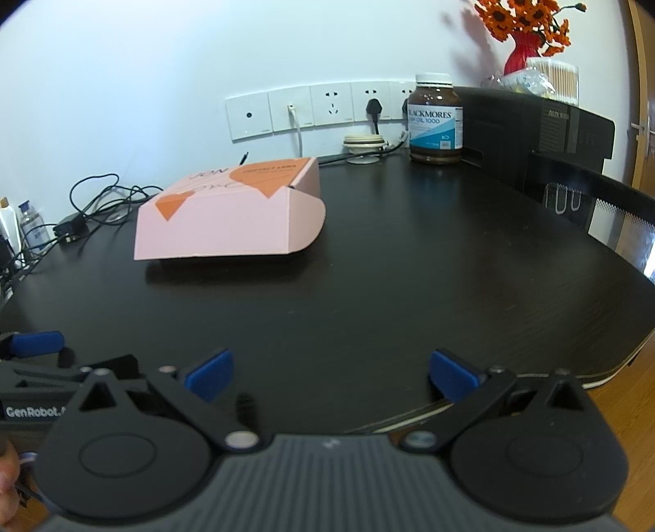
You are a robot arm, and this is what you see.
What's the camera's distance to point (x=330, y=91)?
~53.5 cm
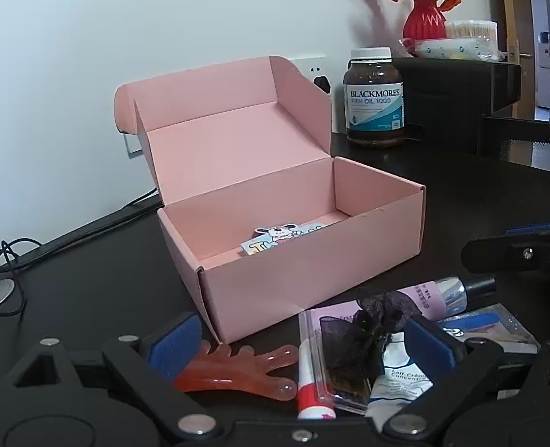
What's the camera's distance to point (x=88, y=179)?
~45.5 cm
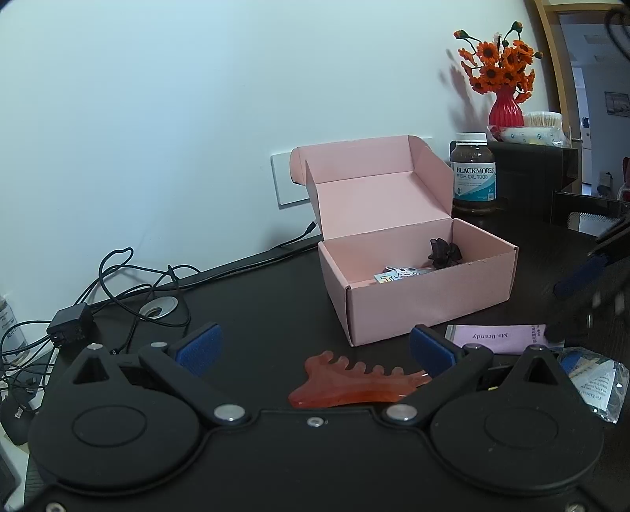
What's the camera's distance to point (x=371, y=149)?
~39.9 cm
